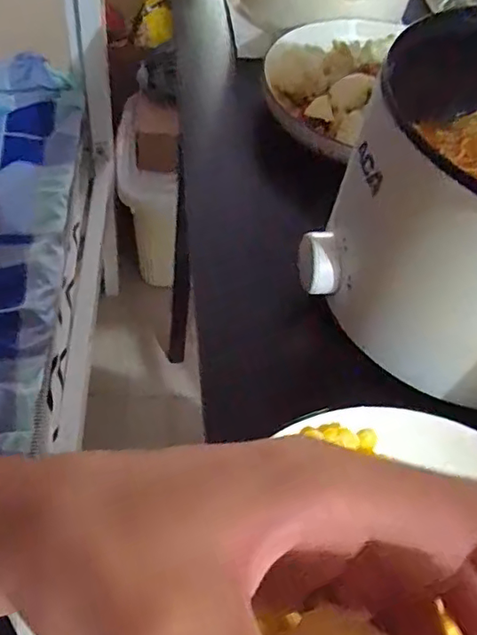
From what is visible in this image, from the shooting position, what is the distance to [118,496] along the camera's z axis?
0.130 meters

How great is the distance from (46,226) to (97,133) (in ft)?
0.906

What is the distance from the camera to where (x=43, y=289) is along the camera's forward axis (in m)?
0.608

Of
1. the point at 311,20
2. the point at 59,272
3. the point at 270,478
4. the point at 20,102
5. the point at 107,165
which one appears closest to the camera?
the point at 270,478

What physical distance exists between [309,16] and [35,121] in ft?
1.485

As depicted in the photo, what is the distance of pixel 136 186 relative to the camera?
974 mm

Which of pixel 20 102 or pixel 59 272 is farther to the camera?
pixel 20 102

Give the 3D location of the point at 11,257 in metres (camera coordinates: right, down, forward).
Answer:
(-0.274, -0.073, 0.624)

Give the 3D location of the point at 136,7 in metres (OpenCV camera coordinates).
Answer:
(-0.253, -0.764, 1.289)

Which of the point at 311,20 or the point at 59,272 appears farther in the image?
the point at 59,272

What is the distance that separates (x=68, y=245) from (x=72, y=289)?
0.236 feet

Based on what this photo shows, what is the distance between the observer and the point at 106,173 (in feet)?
3.003

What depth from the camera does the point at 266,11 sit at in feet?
1.636

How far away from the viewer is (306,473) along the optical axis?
0.423 ft

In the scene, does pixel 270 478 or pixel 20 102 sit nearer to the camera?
pixel 270 478

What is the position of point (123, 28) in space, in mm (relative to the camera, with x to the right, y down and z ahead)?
(-298, -742, 1342)

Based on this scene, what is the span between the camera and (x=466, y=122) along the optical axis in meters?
0.331

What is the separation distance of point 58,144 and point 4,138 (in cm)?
7.5

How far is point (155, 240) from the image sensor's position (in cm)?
102.1

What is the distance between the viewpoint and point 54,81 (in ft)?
2.491

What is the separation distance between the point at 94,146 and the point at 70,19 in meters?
0.196

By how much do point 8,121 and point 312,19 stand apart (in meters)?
0.482

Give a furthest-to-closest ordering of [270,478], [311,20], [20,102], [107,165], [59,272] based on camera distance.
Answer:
[107,165]
[20,102]
[59,272]
[311,20]
[270,478]
